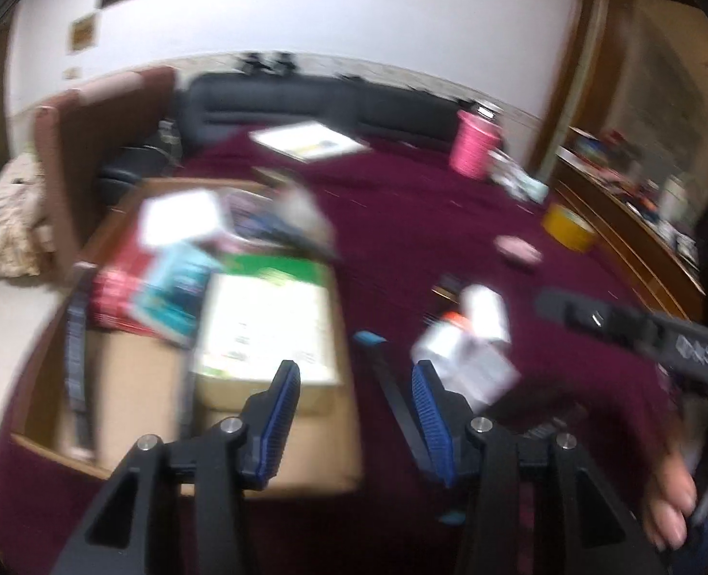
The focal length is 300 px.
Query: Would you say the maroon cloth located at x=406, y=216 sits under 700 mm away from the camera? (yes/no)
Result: yes
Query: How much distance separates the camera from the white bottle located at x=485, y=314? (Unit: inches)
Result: 9.9
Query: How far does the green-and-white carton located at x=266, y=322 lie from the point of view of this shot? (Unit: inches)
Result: 6.7
